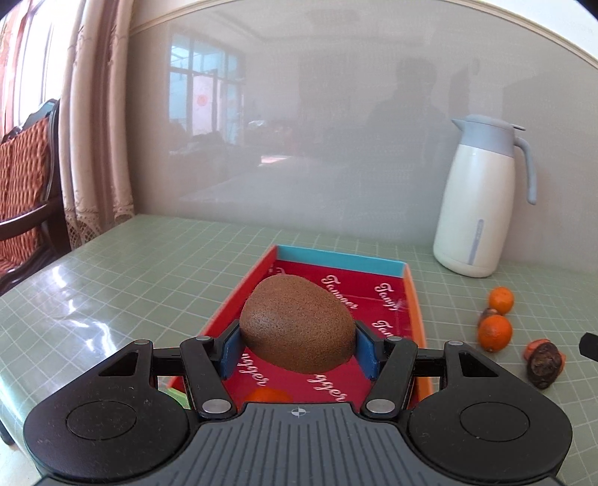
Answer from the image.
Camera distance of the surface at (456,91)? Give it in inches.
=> 15.7
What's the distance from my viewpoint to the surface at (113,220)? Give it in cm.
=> 63.6
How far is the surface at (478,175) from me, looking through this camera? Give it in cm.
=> 35.3
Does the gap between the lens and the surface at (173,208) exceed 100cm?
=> no
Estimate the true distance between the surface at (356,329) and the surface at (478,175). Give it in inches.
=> 14.7
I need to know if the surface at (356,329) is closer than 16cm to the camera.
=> yes
